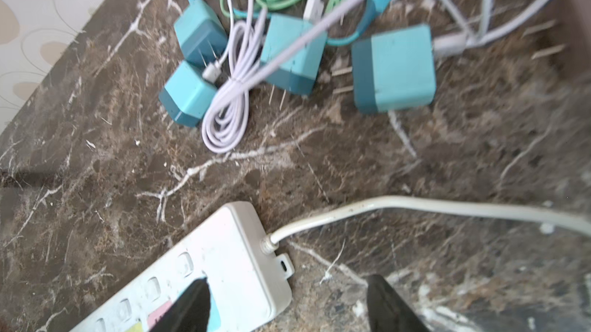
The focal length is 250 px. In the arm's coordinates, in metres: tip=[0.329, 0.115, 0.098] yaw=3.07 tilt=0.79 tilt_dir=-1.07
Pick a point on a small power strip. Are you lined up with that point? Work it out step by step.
Small power strip: pixel (219, 253)
Going straight down, the gripper lands at: (345, 246)
Offset right in the picture ≈ -0.083 m
Offset up in the picture ≈ -0.006 m
Picture right, in the arm's axes = (cos(yaw), sin(yaw)) = (cos(3.07), sin(3.07)) = (-0.997, 0.072)
Picture up, in the arm's axes = (-sin(yaw), cos(yaw)) = (-0.072, -0.997)
Move = offset right × picture right + offset up × picture up = -0.083 × (-0.997, 0.072) + (-0.006) × (-0.072, -0.997) = (0.083, 0.000) m
Target = tip + move = (0.329, 0.115) + (0.083, 0.000) = (0.412, 0.115) m
Distance to move = √(0.083² + 0.000²) = 0.083 m
Lined up (within 0.02 m)? 0.083 ≥ 0.02, so no
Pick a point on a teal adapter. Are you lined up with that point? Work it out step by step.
Teal adapter: pixel (392, 58)
Going straight down, the gripper lands at: (345, 246)
Offset right in the picture ≈ 0.041 m
Offset up in the picture ≈ 0.106 m
Picture right, in the arm's axes = (cos(yaw), sin(yaw)) = (cos(3.07), sin(3.07)) = (-0.997, 0.072)
Picture up, in the arm's axes = (-sin(yaw), cos(yaw)) = (-0.072, -0.997)
Move = offset right × picture right + offset up × picture up = 0.041 × (-0.997, 0.072) + 0.106 × (-0.072, -0.997) = (-0.049, -0.103) m
Target = tip + move = (0.329, 0.115) + (-0.049, -0.103) = (0.280, 0.012) m
Distance to move = √((-0.049)² + (-0.103)²) = 0.114 m
Lined up (within 0.02 m)? 0.114 ≥ 0.02, so no
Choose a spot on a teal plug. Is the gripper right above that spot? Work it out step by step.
Teal plug: pixel (187, 93)
Going straight down, the gripper lands at: (345, 246)
Offset right in the picture ≈ -0.133 m
Offset up in the picture ≈ 0.118 m
Picture right, in the arm's axes = (cos(yaw), sin(yaw)) = (cos(3.07), sin(3.07)) = (-0.997, 0.072)
Picture up, in the arm's axes = (-sin(yaw), cos(yaw)) = (-0.072, -0.997)
Move = offset right × picture right + offset up × picture up = -0.133 × (-0.997, 0.072) + 0.118 × (-0.072, -0.997) = (0.124, -0.127) m
Target = tip + move = (0.329, 0.115) + (0.124, -0.127) = (0.453, -0.012) m
Distance to move = √(0.124² + (-0.127)²) = 0.177 m
Lined up (within 0.02 m)? 0.177 ≥ 0.02, so no
